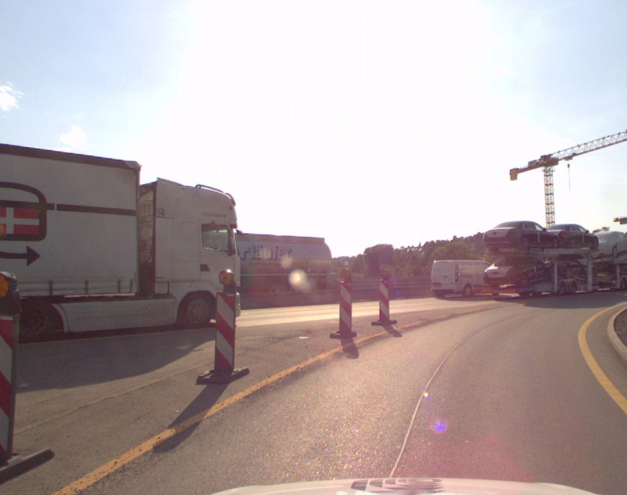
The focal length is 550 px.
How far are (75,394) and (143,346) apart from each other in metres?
4.17

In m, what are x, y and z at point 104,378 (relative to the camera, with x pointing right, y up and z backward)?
(-2.83, -1.81, -8.13)

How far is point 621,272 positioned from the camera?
33605 mm

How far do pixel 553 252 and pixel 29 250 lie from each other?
912 inches

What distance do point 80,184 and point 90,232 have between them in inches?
41.8

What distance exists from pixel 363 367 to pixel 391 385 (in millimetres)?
1290

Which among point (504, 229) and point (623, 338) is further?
point (504, 229)

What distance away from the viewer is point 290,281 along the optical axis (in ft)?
96.5

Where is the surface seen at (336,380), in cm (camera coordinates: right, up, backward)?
(37, -183, -768)

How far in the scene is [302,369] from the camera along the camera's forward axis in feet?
27.8

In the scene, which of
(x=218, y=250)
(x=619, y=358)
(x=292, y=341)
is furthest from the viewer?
(x=218, y=250)

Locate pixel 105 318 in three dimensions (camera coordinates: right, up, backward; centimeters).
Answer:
(-453, -159, -1315)

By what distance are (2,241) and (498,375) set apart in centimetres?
1012

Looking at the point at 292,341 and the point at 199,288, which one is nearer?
the point at 292,341

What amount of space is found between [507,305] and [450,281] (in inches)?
265

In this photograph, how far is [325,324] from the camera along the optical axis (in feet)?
49.9

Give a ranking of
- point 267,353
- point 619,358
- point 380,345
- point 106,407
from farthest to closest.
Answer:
point 380,345, point 267,353, point 619,358, point 106,407

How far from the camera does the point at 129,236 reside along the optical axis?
1376 cm

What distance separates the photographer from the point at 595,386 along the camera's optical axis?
6596mm

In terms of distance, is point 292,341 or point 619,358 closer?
point 619,358

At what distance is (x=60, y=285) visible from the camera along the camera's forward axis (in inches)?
504

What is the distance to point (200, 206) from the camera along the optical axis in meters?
15.0

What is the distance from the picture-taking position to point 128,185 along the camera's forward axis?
45.2 feet
